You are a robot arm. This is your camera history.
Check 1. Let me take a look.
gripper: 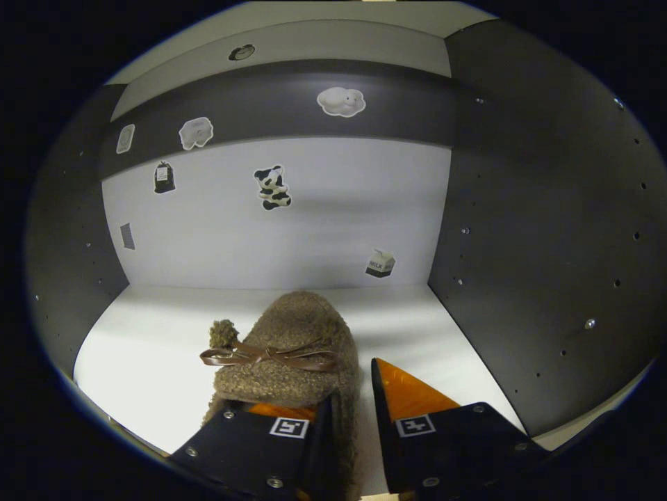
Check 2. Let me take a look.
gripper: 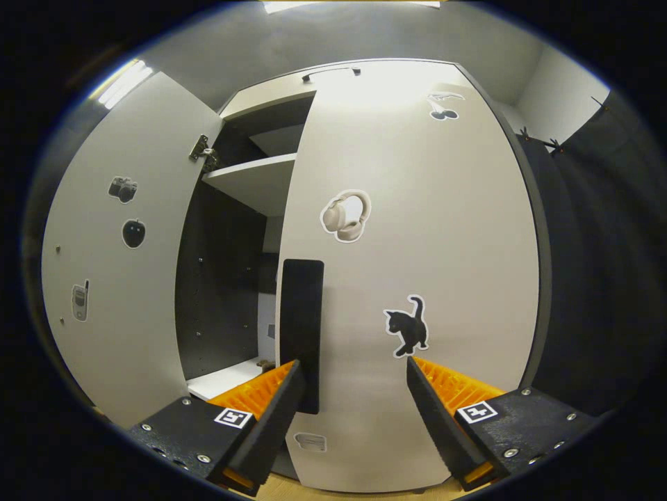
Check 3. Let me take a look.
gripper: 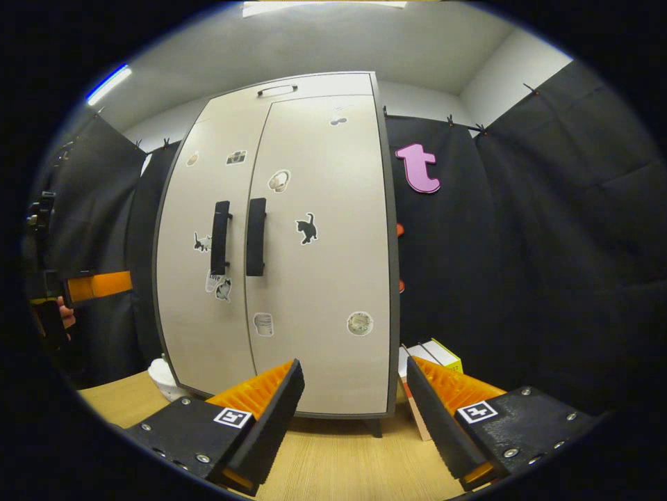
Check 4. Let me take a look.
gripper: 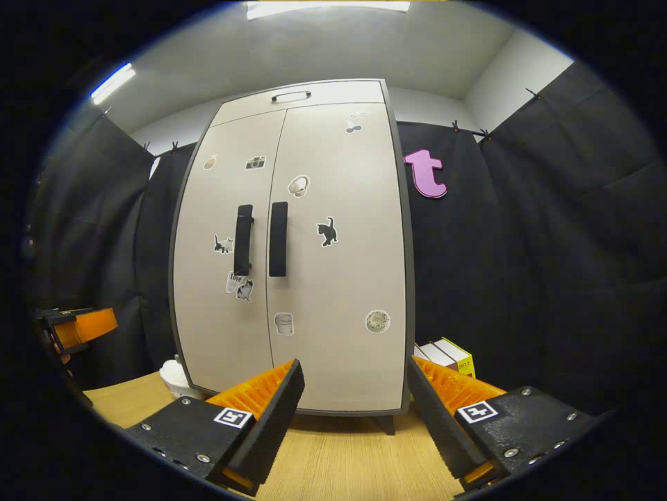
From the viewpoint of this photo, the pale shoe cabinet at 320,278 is 396 mm away.
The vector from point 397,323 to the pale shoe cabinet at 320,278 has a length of 169 mm.
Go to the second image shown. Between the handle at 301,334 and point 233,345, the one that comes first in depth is the handle at 301,334.
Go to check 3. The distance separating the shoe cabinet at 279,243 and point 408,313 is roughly 614 mm.
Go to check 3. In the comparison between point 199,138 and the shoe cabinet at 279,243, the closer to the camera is the shoe cabinet at 279,243.
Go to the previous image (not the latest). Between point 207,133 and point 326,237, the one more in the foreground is point 326,237.
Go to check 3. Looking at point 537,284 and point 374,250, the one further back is point 537,284.
